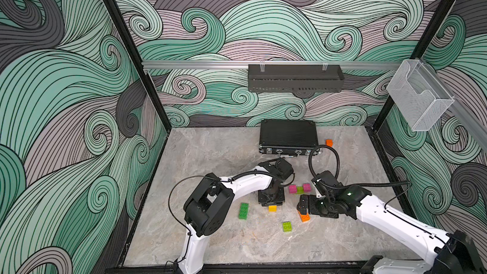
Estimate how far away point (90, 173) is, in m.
0.72
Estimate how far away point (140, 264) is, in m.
0.79
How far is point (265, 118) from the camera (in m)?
1.22
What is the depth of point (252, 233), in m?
0.86
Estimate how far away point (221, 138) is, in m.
1.20
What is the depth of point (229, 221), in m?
0.90
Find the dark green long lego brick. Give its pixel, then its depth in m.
(244, 209), 0.911 m
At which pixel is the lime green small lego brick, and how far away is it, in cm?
(286, 226), 86.3 cm
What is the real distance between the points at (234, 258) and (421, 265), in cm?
57.6
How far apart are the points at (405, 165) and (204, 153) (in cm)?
98.5
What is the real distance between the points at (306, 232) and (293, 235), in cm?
5.7
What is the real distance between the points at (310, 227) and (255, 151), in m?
0.45
